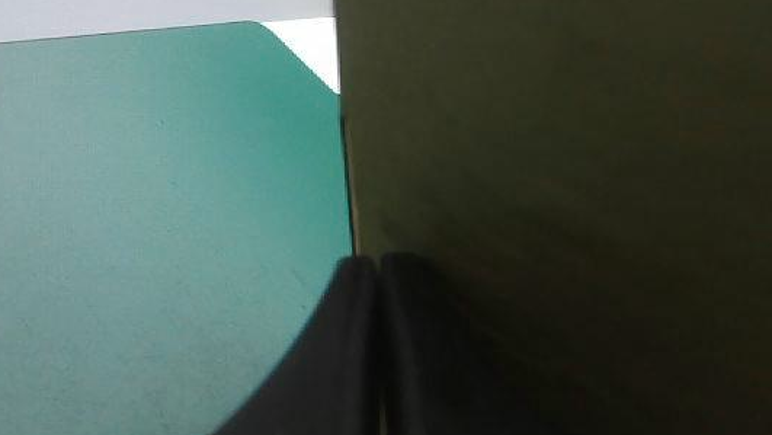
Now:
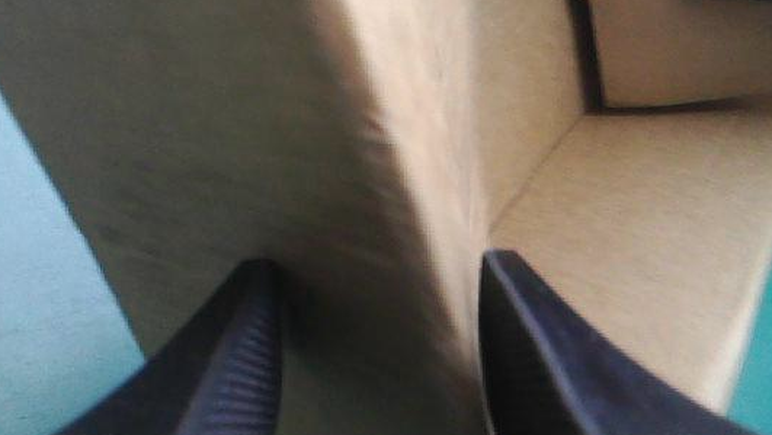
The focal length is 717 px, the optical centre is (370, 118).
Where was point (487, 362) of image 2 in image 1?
on the gripper
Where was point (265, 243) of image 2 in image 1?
moved
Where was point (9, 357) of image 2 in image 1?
out of view
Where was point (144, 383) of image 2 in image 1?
on the gripper
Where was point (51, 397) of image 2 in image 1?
out of view
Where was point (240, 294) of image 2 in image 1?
on the gripper
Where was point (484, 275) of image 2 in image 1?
on the gripper
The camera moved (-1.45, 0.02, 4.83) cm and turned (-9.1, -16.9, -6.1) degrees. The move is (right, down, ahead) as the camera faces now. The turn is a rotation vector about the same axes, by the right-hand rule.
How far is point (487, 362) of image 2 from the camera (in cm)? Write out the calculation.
Same point in image 1: it moves with the camera, so can't triangulate
Depth by eye ≈ 11.1 cm
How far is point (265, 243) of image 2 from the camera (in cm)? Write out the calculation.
Same point in image 1: it moved, so can't triangulate
Depth by eye ≈ 11.5 cm
